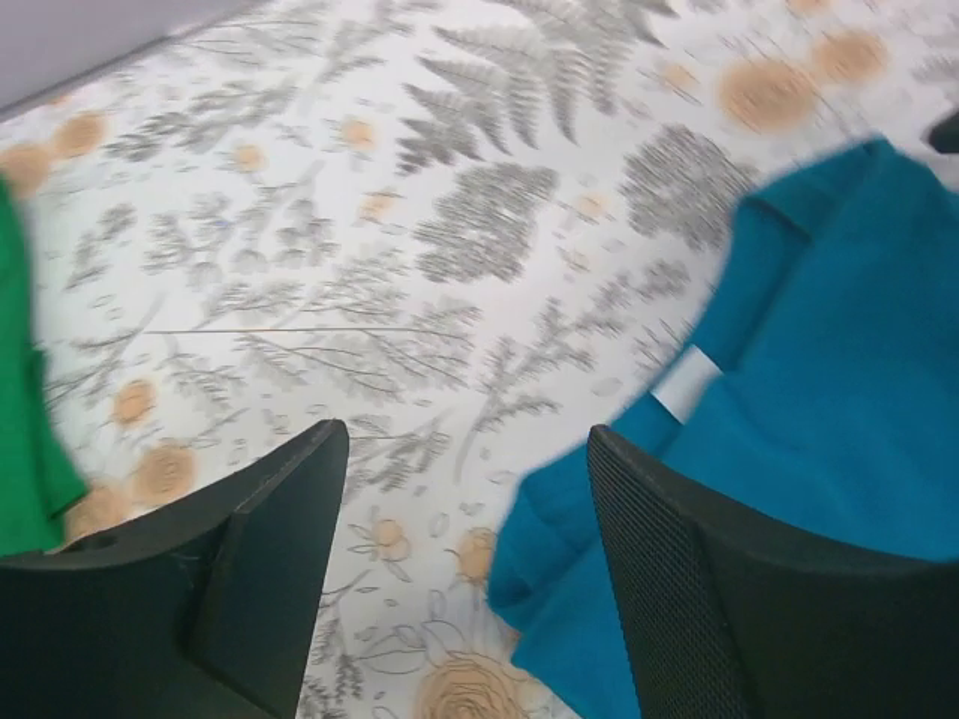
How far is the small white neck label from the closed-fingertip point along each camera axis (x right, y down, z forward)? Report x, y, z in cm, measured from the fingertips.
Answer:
(8.3, -0.8, 7.6)
